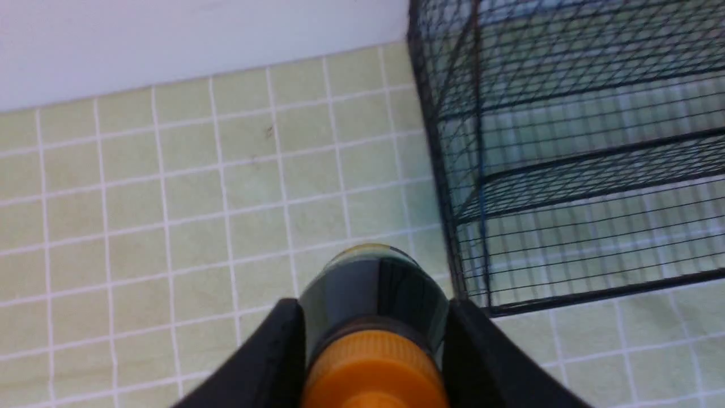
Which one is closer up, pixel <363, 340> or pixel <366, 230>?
pixel <363, 340>
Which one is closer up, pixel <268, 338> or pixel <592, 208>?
pixel <268, 338>
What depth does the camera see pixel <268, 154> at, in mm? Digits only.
417
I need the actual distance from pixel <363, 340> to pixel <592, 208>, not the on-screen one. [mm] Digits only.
357
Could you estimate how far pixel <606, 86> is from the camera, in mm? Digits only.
420
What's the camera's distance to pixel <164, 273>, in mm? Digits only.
401
